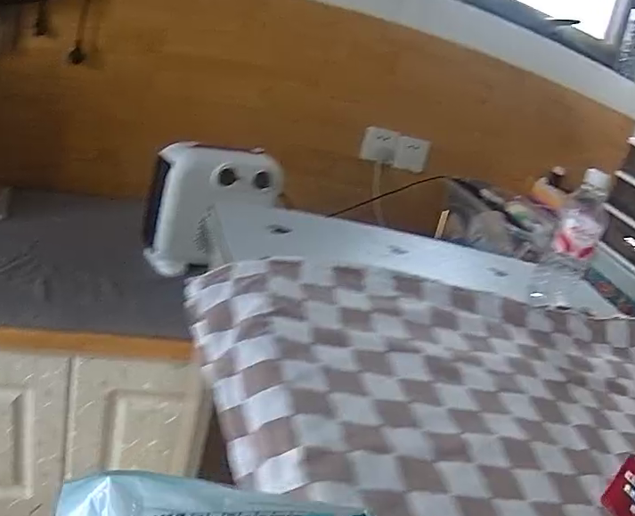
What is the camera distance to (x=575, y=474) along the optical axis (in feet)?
1.767

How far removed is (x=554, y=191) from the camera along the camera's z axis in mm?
1697

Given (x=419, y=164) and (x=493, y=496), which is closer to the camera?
(x=493, y=496)

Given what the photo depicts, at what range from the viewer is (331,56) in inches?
59.11

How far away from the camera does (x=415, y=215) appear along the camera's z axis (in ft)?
5.526

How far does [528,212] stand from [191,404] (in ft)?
3.292

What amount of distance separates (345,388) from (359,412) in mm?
33

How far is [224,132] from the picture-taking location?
1.504 metres

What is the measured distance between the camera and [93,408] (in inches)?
41.46

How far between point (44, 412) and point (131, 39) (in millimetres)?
811

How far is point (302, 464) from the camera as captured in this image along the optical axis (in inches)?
17.45

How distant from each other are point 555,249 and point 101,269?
29.15 inches

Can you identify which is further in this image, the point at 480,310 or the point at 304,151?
the point at 304,151

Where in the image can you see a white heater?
(222,194)

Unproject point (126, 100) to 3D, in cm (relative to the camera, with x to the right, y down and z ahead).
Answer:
(-40.3, -36.5, 141.0)

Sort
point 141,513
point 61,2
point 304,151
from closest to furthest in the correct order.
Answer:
point 141,513 → point 61,2 → point 304,151

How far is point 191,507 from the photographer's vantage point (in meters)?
0.139

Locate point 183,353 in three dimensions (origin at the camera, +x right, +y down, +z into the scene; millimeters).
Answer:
(-209, 147, 1022)
